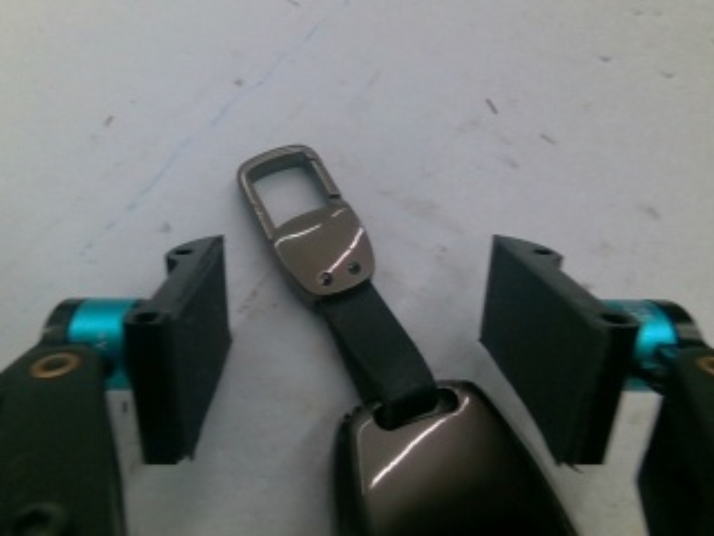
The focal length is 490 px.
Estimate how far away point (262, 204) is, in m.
0.115
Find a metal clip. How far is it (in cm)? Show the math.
Location: (320, 240)
Edge pixels: (267, 240), (345, 201)
Apparent size = sqrt((345 - 267)^2 + (240 - 201)^2) = 87 px
Actual size: about 2.0 cm
Distance = focal length * actual size / apparent size = 490 * 2.0 / 87 = 11.3 cm
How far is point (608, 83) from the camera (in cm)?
14.6
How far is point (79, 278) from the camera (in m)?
0.110
